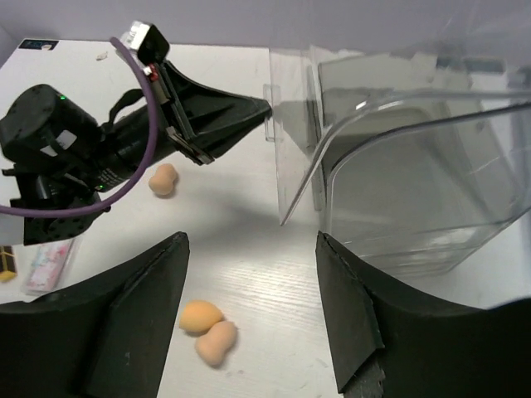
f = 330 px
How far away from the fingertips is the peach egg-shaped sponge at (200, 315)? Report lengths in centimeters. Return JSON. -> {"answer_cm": 30.6}
